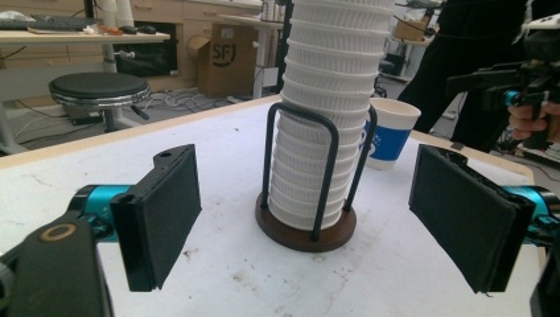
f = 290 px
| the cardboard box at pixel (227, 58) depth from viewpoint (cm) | 258.1 |
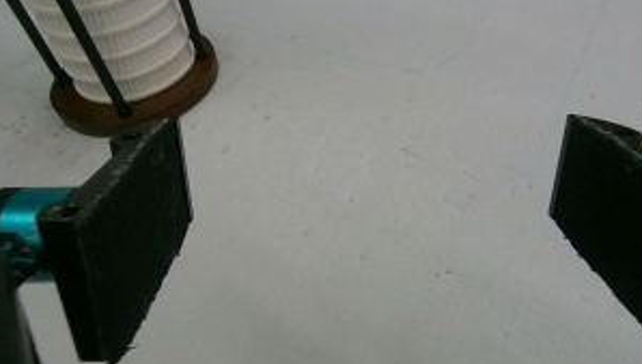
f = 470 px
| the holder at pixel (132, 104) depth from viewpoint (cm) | 27.8 |
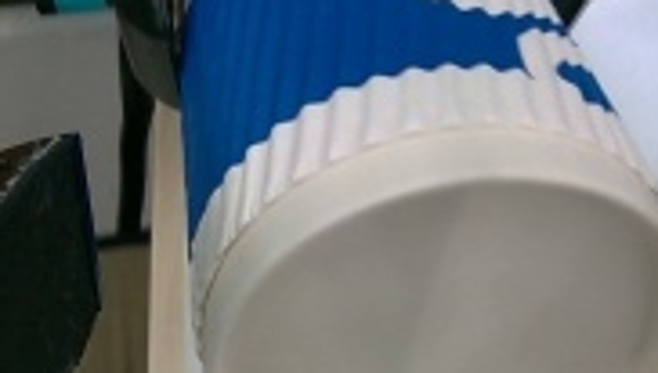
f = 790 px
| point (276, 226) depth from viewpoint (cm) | 9.1 |
